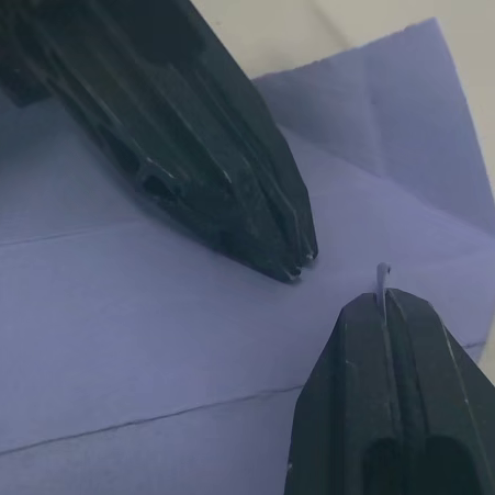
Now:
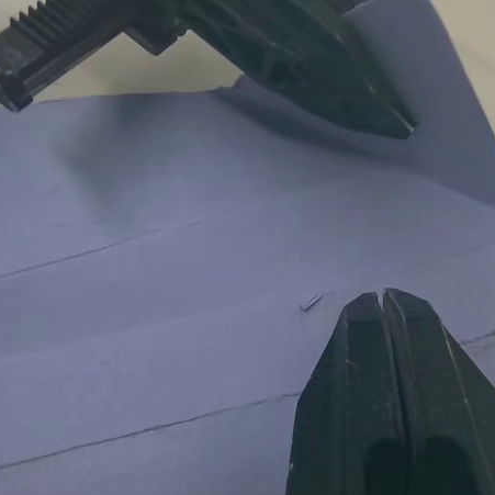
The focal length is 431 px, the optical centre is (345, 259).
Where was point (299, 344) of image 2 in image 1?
[278, 373]
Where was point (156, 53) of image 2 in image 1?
moved
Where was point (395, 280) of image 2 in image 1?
hidden
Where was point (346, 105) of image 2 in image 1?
moved
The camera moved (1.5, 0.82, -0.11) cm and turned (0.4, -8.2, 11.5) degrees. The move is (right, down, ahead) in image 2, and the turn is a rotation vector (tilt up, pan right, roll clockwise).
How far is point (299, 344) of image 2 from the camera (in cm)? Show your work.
Same point in image 1: (278, 373)
Lens distortion: small
Corrected for the turn = (278, 373) rotated by (-0.4, 8.2, -11.5) degrees = (364, 380)
Disparity in x = 364 - 299 = 65 px
Pixels from centre = 364 - 345 = 19 px
Depth = (focal length * move right - pixels from centre * move ahead) / disparity = (431 * 1.5 - 19 * (-0.11)) / 65 = (646.5 - (-2.09)) / 65 = 648.59 / 65 = 10.0 cm
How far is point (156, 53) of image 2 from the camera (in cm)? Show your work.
Same point in image 1: it moved, so can't triangulate
Depth by eye: about 12.0 cm
